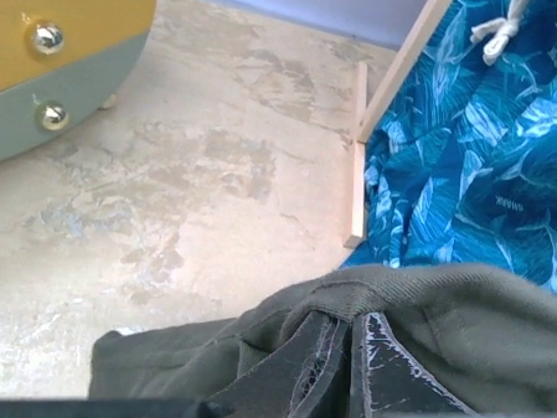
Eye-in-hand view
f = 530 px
- What's the depth of the spot at pixel (428, 87) in this frame? I need it in inches.
= 20.5
- I need the actual distance from the spot at pixel (169, 271) to the spot at pixel (428, 87), not the on-screen one. I need it in inches.
= 11.9
- Compute the depth of the spot at pixel (29, 92) in camera coordinates. I need it in inches.
= 17.1
